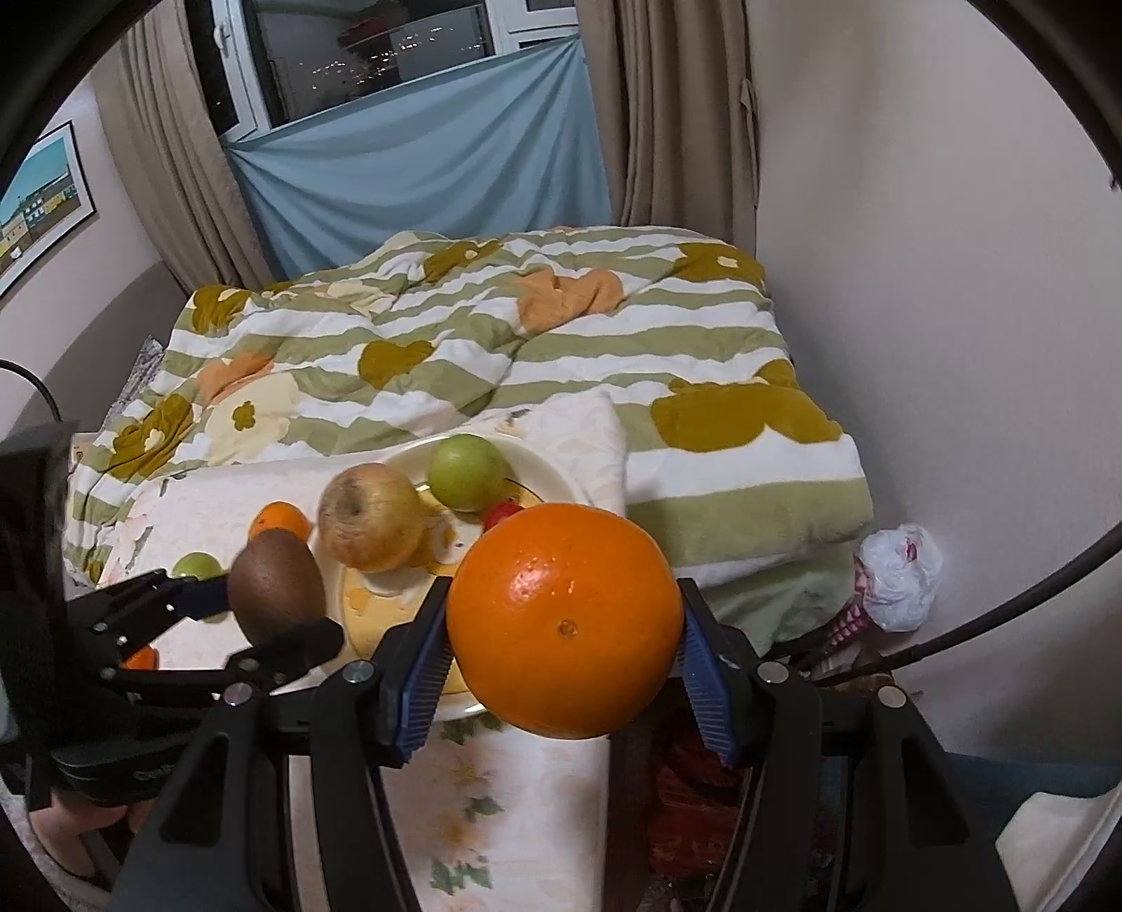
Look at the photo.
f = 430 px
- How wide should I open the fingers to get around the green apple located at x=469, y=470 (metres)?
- 0.051 meters
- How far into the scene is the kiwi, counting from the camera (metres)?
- 0.146 meters
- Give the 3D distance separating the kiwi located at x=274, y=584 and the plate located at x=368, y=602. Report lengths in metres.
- 0.126 meters
